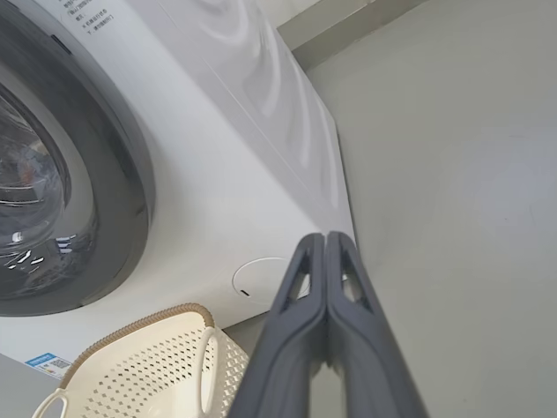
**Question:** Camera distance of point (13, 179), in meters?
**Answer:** Around 0.525 meters

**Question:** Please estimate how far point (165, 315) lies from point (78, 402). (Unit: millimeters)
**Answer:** Around 184 millimeters

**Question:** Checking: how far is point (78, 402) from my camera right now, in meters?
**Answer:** Around 0.634 meters

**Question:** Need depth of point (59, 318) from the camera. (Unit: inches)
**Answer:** Around 25.5 inches

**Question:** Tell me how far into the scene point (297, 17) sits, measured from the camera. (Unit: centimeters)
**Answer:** Around 112.2 centimeters

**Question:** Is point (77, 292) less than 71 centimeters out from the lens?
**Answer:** Yes

